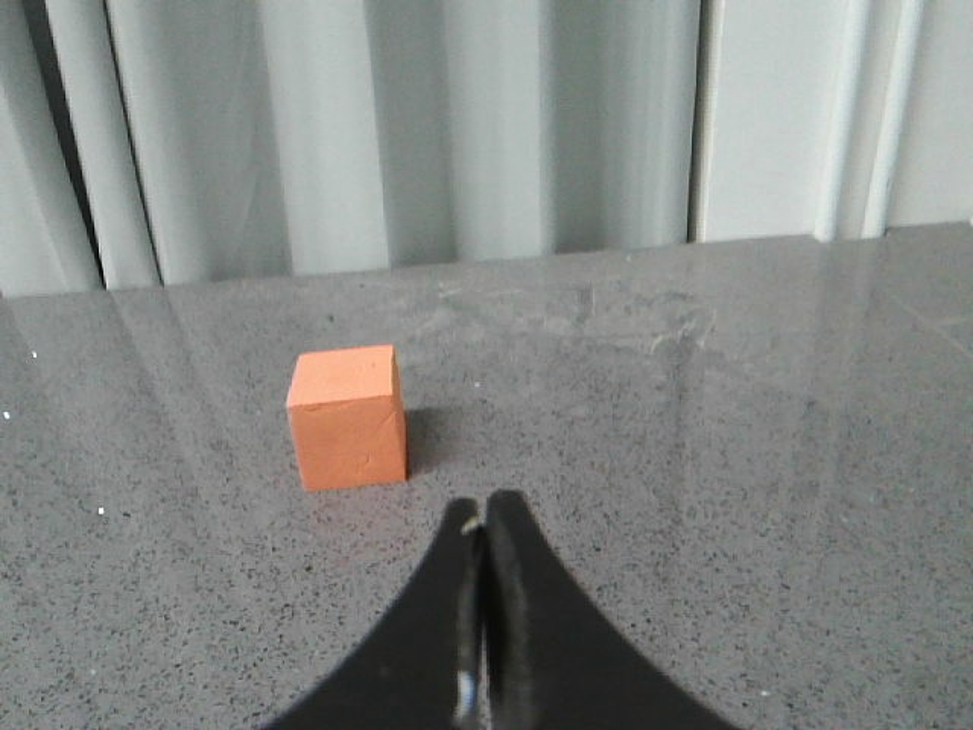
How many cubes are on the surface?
One
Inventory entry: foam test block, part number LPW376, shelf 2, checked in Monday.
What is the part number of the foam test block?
LPW376
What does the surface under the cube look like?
Grey and speckled, like stone
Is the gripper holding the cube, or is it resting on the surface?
Resting on the surface
How far does the camera sit from the orange cube near 348,412 in cm? Use a full sentence.
The photo places the orange cube near 348,412 at a depth of 41.8 cm.
What's the horizontal offset of the orange cube near 348,412 from the tool tip in this view in cm? Use a full sentence.
The off-center distance of the orange cube near 348,412 from the gripper centerline is 7.9 cm left.
